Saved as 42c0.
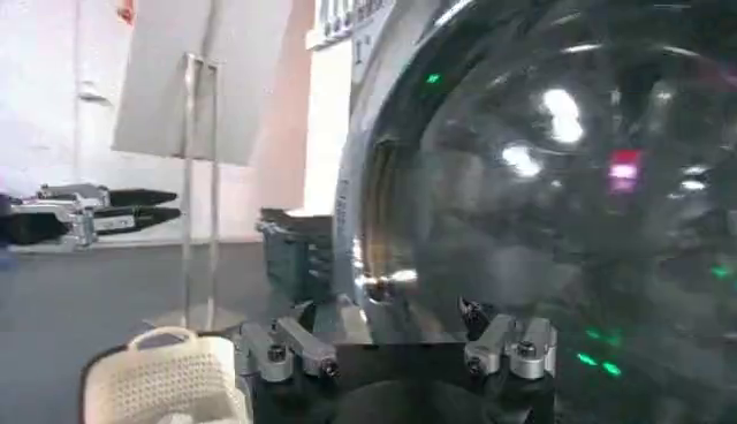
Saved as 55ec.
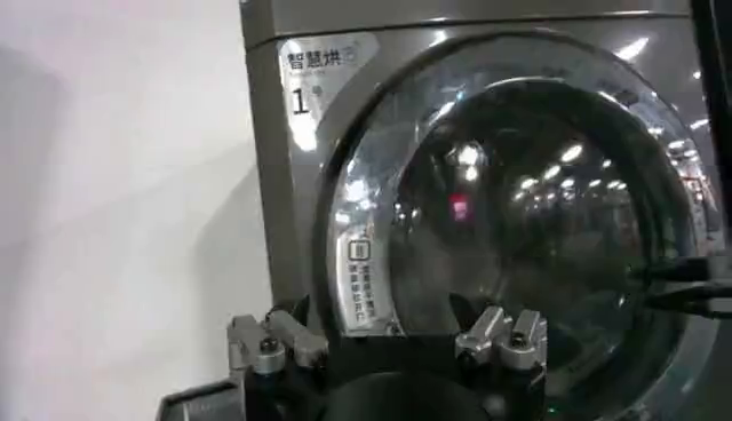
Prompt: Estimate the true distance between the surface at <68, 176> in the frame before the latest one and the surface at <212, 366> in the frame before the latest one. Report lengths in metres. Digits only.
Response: 2.9

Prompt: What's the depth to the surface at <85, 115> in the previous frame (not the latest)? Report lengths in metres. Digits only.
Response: 3.0

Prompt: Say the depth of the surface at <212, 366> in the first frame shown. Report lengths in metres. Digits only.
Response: 0.9

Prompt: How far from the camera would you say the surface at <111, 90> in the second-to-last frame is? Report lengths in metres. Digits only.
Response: 3.1

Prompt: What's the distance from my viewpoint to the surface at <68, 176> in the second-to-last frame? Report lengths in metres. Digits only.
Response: 2.9

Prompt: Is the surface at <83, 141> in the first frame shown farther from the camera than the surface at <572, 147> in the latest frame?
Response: Yes

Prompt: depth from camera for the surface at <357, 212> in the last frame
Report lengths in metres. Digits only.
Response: 0.5

